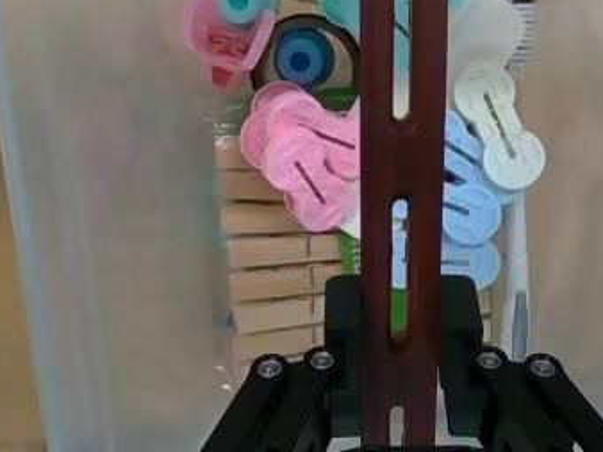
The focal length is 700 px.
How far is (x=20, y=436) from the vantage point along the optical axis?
434 mm

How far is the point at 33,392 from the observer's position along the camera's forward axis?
1.410 feet

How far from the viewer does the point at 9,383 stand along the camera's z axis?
0.427 metres

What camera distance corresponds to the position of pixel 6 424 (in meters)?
0.432

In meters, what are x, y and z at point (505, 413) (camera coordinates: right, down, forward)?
(0.043, 0.039, 0.143)

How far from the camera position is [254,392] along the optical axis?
0.150 meters

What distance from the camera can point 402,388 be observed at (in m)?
0.169

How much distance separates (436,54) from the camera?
15.5 cm

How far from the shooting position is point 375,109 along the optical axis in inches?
6.18

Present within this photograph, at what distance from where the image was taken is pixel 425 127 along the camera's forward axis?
0.517 ft

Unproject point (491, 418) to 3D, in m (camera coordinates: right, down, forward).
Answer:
(0.042, 0.042, 0.150)
